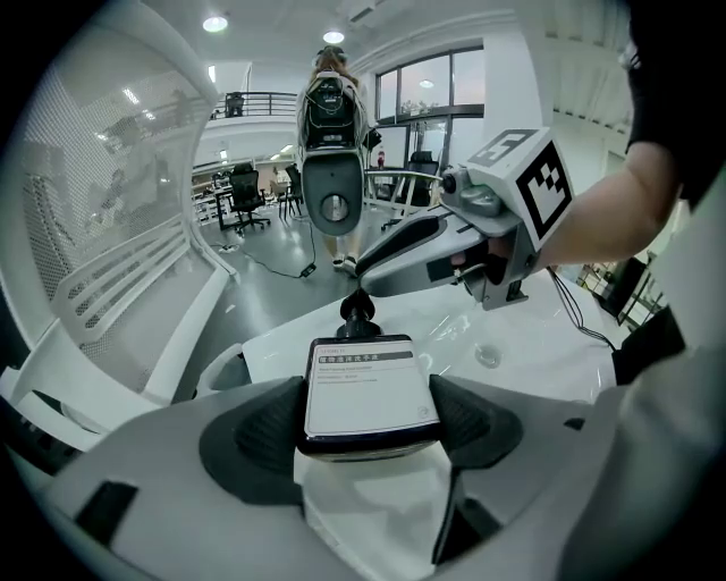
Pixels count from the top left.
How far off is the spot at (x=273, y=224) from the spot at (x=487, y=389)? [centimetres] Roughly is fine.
342

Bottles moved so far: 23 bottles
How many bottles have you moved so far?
I have moved 23 bottles so far.

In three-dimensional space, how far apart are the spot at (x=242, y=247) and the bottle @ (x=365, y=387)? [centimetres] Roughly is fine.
245

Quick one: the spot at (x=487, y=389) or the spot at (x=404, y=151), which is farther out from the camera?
spot at (x=404, y=151)

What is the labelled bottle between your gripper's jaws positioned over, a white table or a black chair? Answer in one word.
Table

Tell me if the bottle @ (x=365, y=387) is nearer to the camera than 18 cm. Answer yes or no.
Yes.

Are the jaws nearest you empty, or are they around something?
Around a bottle

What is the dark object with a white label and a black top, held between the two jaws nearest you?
A pump bottle

